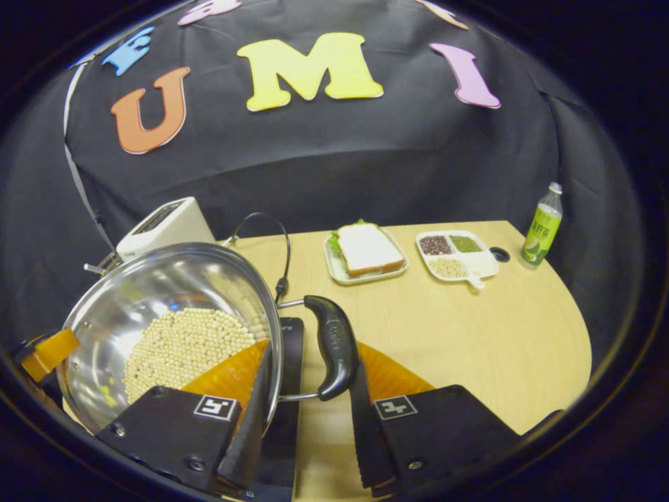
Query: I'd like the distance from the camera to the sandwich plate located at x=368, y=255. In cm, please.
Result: Roughly 42.2 cm from the viewpoint.
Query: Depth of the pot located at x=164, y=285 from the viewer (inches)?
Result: Depth: 8.6 in.
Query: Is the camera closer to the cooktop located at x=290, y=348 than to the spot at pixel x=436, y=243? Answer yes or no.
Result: Yes
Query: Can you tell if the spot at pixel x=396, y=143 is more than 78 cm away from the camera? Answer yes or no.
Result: No
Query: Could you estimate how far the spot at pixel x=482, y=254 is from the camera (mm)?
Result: I'd say 418 mm.
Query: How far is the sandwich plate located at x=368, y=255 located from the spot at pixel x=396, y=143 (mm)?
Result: Looks like 386 mm.
